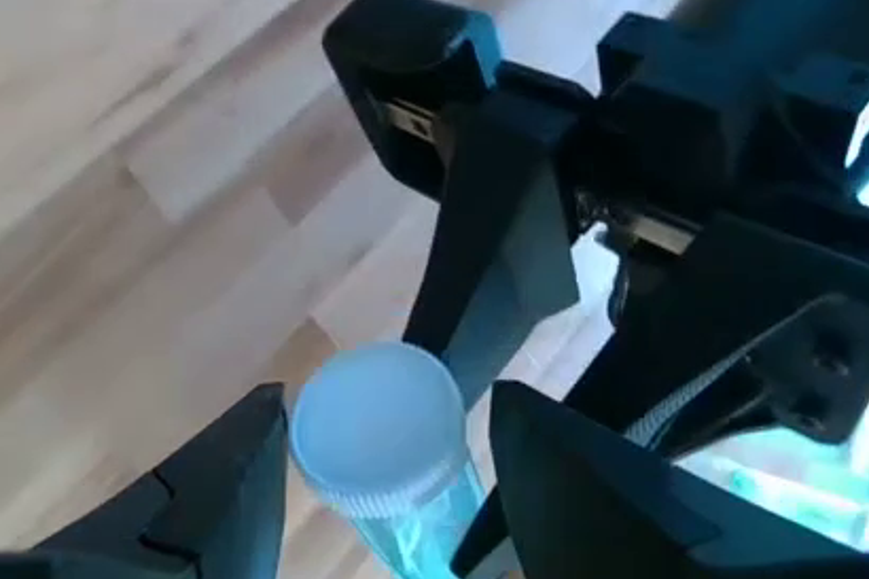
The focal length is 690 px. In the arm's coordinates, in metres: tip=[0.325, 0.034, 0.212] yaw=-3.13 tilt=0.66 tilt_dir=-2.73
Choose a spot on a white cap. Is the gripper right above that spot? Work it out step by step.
White cap: at (376, 425)
Spot straight below the gripper: (374, 397)
Offset right in the picture ≈ 0.000 m
Offset up in the picture ≈ -0.005 m
Picture right, in the arm's axes = (cos(yaw), sin(yaw)) = (cos(-3.13), sin(-3.13)) = (-1.000, -0.012)
Picture up, in the arm's axes = (-sin(yaw), cos(yaw)) = (0.012, -1.000)
Move = offset right · picture right + offset up · picture up = 0.000 · (-1.000, -0.012) + (-0.005) · (0.012, -1.000) = (0.000, 0.005) m
Target = tip + move = (0.325, 0.034) + (0.000, 0.005) = (0.325, 0.039) m
Distance to move = √(0.000² + 0.005²) = 0.005 m
Lined up (within 0.02 m)? 0.005 < 0.02, so yes
